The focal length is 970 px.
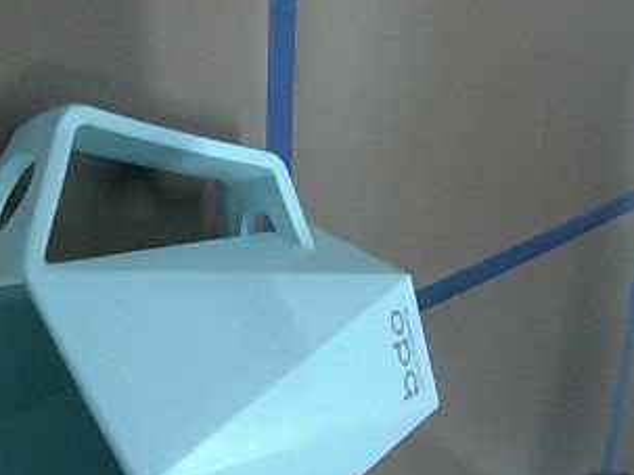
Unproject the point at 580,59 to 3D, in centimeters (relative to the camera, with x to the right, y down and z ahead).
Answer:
(10.0, -6.8, 38.0)

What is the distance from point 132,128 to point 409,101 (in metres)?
0.123

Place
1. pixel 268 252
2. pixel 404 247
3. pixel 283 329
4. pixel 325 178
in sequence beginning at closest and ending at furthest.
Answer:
pixel 283 329, pixel 268 252, pixel 325 178, pixel 404 247

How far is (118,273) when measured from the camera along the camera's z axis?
0.186 metres

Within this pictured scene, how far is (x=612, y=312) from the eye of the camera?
18.57 inches

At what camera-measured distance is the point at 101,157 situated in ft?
0.743

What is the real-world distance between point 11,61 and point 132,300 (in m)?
0.061

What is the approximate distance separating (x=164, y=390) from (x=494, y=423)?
26.9 cm

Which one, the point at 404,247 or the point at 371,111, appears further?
the point at 404,247

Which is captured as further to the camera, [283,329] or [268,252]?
[268,252]

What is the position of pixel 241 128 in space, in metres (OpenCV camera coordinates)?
(-0.020, -0.029, 0.259)

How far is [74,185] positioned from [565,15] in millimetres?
214

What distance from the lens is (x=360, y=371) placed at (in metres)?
0.220

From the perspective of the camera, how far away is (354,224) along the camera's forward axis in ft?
1.013

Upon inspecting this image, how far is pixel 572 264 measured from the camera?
1.403ft

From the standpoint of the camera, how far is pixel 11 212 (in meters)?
0.207

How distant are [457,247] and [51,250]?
17.4cm

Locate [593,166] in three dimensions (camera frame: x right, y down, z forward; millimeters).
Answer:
(113, -30, 413)

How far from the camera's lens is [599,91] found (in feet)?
1.307

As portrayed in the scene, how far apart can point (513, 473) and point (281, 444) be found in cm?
27.9

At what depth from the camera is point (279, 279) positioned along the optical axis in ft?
0.704

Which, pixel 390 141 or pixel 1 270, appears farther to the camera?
pixel 390 141

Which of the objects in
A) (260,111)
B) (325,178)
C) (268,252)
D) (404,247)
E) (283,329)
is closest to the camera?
(283,329)
